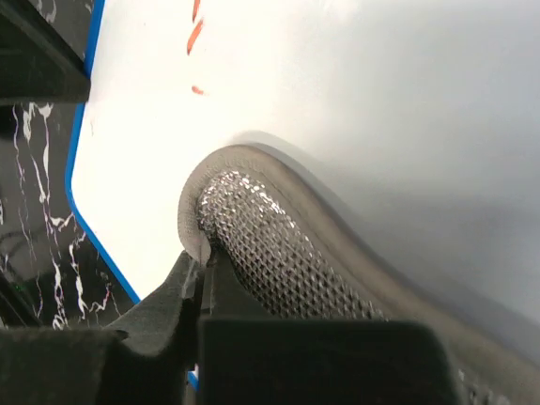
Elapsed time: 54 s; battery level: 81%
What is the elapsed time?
54 seconds
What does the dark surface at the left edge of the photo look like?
It is a dark, marble-like surface with pale veins.
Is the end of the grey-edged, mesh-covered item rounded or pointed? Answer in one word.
Rounded
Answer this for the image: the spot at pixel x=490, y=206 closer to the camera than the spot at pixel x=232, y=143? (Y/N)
Y.
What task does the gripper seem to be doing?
It seems to be wiping marks off a white board with a mesh-covered cloth or sponge.
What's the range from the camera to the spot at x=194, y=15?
5.3 inches.
